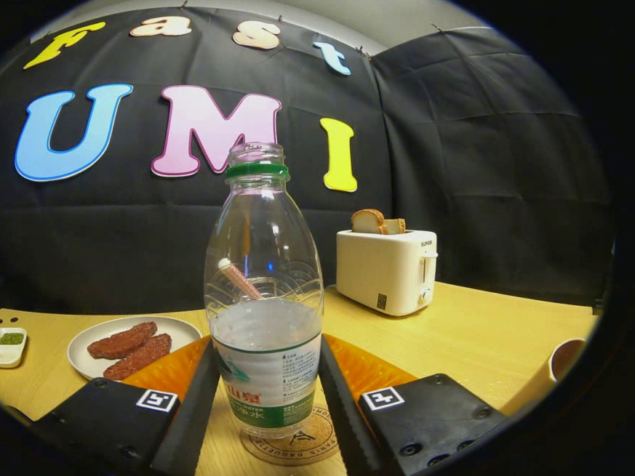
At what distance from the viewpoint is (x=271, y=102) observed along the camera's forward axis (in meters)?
0.59

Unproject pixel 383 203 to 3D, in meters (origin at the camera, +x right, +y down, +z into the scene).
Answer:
(0.273, -0.157, 0.940)

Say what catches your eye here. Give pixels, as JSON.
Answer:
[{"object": "round coaster", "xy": [302, 445]}, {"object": "cup", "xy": [554, 376]}, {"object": "counter", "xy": [476, 333]}]

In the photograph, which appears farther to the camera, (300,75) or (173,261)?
(300,75)

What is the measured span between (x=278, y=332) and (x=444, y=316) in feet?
1.32

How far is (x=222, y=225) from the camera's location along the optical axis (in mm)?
100

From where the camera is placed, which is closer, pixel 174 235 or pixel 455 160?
pixel 174 235

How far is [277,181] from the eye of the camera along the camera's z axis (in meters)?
0.11

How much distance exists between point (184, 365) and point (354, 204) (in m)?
0.77

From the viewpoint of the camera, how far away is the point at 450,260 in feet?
2.83

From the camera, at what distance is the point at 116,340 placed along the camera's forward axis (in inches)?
8.98

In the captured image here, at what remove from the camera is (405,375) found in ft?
0.29

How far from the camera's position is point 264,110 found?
22.53 inches

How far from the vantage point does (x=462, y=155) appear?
805 mm

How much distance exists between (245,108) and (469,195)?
86.6 cm

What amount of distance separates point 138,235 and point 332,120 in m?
0.73

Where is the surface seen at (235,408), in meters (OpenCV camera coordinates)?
(-0.044, 0.121, 0.103)
